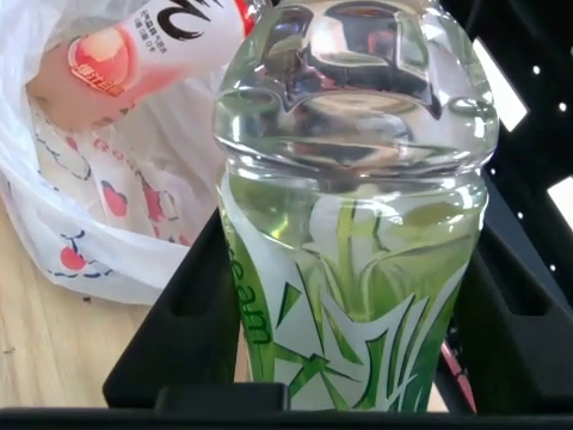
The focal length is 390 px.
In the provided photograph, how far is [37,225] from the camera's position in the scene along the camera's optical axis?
0.744 feet

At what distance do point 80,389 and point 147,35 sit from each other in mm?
247

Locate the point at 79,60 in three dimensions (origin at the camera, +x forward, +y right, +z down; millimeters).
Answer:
(310, -156, -117)

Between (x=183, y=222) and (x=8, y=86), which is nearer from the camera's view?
(x=8, y=86)

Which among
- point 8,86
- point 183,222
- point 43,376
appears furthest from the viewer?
point 183,222

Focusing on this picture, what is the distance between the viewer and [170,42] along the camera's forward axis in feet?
1.01

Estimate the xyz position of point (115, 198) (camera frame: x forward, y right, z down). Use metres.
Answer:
(0.351, -0.146, -0.014)

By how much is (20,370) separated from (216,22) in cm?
25.7

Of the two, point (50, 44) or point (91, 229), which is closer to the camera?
point (91, 229)

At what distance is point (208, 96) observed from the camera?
0.45m

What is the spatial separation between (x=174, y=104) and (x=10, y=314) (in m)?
0.33

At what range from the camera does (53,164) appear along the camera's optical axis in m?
0.30

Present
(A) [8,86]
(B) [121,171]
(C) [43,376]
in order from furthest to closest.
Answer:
(B) [121,171]
(A) [8,86]
(C) [43,376]

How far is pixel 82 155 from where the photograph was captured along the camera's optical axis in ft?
1.12

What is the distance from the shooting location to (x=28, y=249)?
0.24m

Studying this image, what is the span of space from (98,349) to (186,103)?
0.31 metres

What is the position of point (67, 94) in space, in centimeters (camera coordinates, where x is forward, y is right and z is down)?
(31.5, -16.7, -9.2)

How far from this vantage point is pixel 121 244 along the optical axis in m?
0.24

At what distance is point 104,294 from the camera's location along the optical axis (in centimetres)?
26.2

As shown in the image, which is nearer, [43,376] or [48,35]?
[43,376]

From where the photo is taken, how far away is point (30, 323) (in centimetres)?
21.9

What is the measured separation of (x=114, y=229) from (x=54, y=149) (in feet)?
0.41

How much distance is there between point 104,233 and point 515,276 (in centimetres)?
21.1
